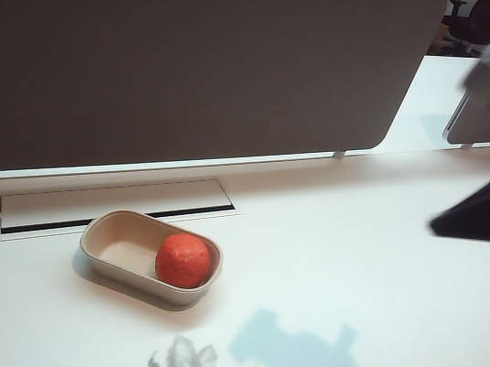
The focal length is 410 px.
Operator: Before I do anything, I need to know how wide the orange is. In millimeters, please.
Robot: 71
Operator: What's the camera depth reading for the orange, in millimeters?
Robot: 521
